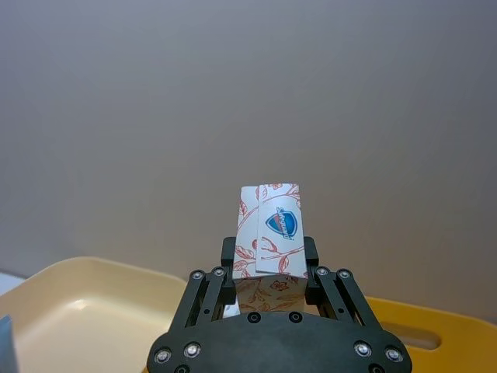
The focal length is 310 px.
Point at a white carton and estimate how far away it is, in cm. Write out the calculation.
Location: (269, 270)
Opposite edges: (235, 248), (303, 246)
Span in the image = sqrt((303 - 235)**2 + (248 - 246)**2) = 68 px
Actual span ~ 3.3 cm
Distance = focal length * actual span / span in the image = 310 * 3.3 / 68 = 15.0 cm
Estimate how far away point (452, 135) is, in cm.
30.7
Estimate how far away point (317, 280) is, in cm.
14.9
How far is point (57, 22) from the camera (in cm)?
39.6
